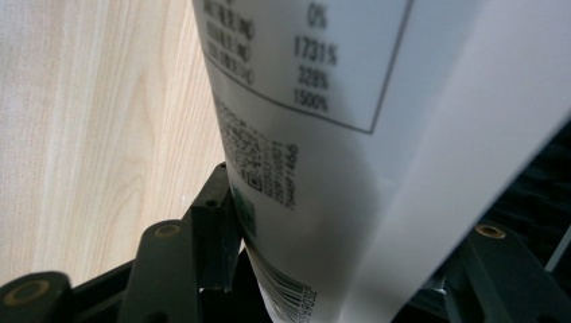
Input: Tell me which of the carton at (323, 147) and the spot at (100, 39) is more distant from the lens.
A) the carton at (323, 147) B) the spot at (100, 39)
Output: B) the spot at (100, 39)
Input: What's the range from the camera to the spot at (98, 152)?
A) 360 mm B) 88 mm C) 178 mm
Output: C) 178 mm
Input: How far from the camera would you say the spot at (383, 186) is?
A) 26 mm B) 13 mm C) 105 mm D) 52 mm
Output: D) 52 mm
